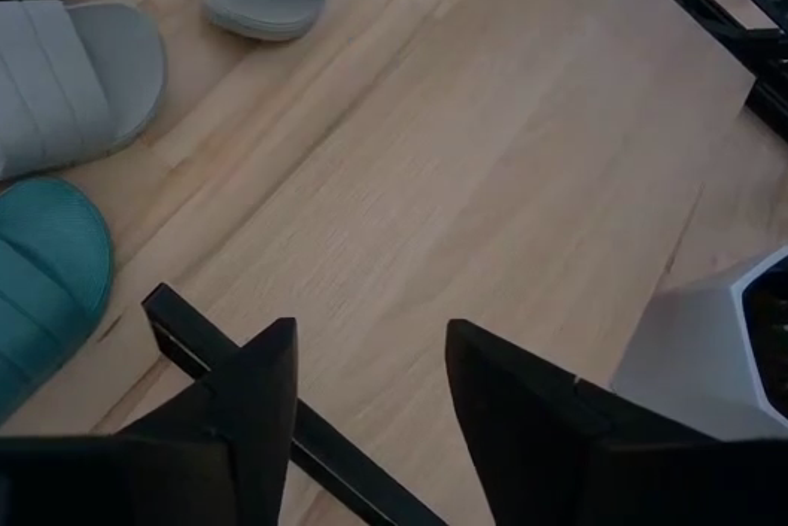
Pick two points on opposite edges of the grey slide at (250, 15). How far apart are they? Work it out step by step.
Actual size: about 9.2 cm
Edges: (207, 15), (318, 15)
Size in the image = 318 - 207 = 111 px
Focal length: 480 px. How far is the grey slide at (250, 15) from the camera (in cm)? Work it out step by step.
Depth = focal length * actual size / size in the image = 480 * 9.2 / 111 = 39.8 cm
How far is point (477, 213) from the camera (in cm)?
26.1
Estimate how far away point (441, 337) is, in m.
0.24
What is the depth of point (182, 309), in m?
0.18
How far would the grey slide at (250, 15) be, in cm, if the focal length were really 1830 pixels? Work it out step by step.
Depth = focal length * actual size / size in the image = 1830 * 9.2 / 111 = 151.7 cm
